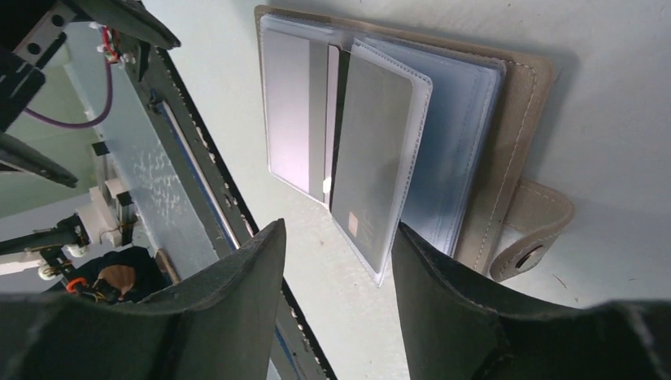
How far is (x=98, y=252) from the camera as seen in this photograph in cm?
100.1

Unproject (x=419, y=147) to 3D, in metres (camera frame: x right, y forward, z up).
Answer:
(0.033, 0.137, 0.017)

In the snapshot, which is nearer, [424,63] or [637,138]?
[637,138]

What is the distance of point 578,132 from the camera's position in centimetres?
10.7

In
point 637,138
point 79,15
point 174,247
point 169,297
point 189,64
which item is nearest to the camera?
point 169,297

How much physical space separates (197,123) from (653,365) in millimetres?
355

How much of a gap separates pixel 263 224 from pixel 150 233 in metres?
0.517

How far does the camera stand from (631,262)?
0.108 m

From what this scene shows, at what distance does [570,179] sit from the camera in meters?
0.113

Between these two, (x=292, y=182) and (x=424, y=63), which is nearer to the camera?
(x=424, y=63)

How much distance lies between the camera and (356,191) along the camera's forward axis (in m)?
0.162

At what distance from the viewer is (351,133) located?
157 millimetres

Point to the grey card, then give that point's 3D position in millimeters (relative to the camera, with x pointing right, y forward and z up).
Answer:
[372, 148], at (15, 145, 17)

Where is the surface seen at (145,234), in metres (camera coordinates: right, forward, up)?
(-0.421, 0.780, -0.099)

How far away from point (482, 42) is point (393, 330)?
0.171 m

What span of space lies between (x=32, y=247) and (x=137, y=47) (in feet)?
2.703

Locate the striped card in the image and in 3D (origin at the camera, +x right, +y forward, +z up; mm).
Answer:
(290, 107), at (-24, 189, 45)

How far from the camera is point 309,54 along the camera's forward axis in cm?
16.5

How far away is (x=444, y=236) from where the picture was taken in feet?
0.470
